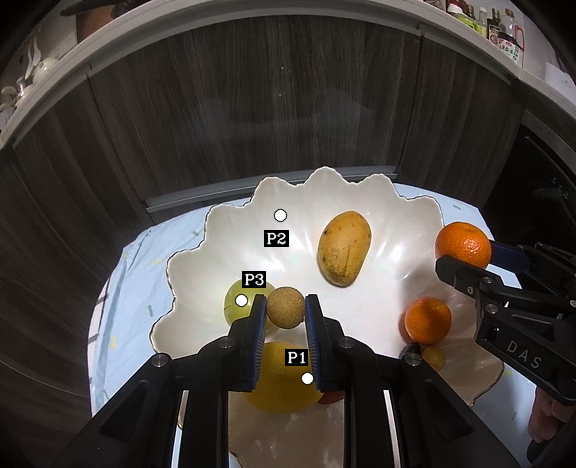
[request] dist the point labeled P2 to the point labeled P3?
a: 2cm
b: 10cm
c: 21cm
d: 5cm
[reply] b: 10cm
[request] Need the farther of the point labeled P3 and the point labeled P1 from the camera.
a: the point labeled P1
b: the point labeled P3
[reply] b: the point labeled P3
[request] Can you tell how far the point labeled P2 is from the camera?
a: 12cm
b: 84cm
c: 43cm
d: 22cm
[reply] d: 22cm
